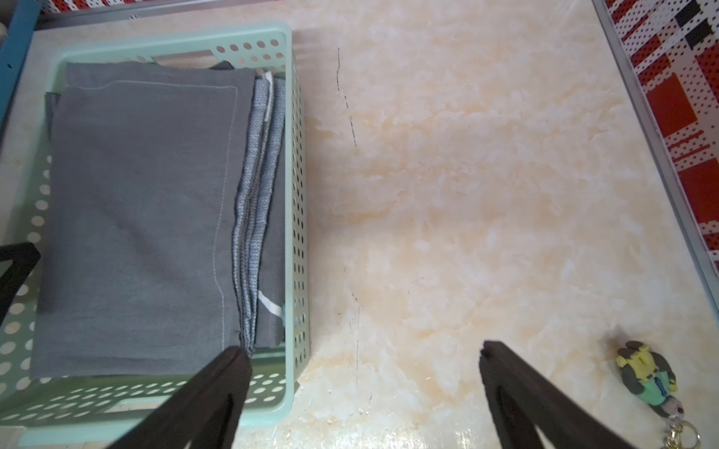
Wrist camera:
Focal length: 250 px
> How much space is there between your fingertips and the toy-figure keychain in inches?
11.7 inches
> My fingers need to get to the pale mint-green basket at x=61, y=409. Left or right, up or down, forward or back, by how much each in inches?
left by 8.4 inches; down by 4.1 inches; forward by 1.6 inches
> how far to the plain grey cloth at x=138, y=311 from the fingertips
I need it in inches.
7.9 inches
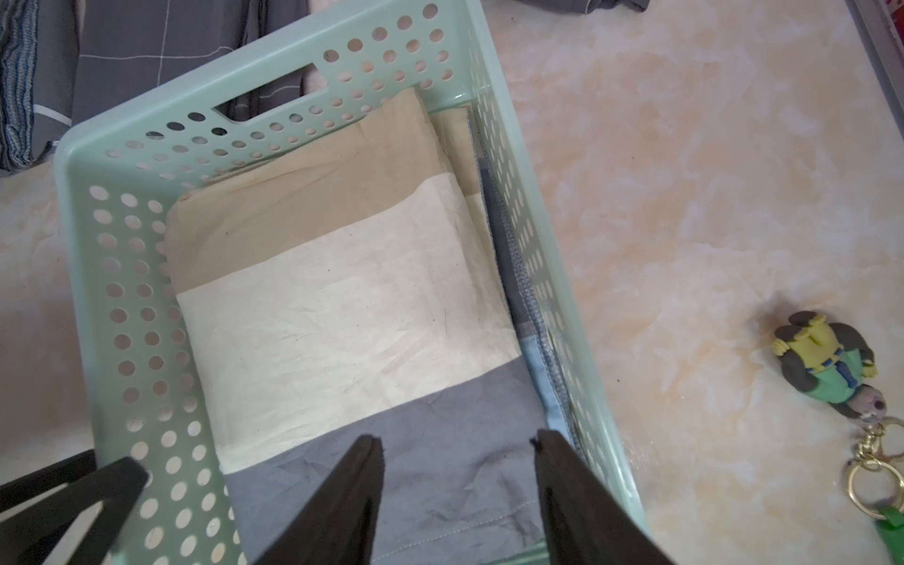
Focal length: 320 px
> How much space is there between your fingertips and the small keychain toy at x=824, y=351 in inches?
8.7 inches
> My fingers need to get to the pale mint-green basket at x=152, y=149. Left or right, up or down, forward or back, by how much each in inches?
left by 7.6 inches; up by 2.6 inches; forward by 5.9 inches
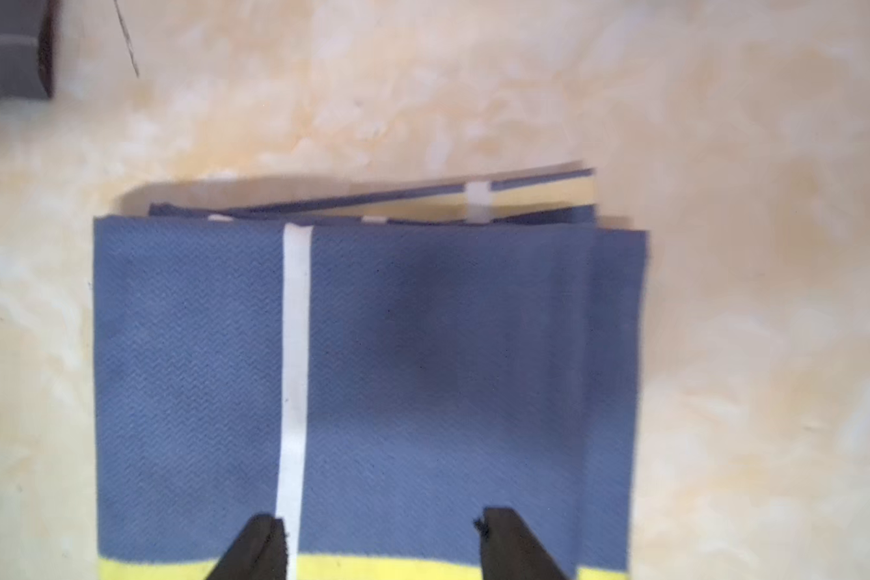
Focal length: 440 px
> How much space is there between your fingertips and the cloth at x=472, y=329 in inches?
2.6 inches
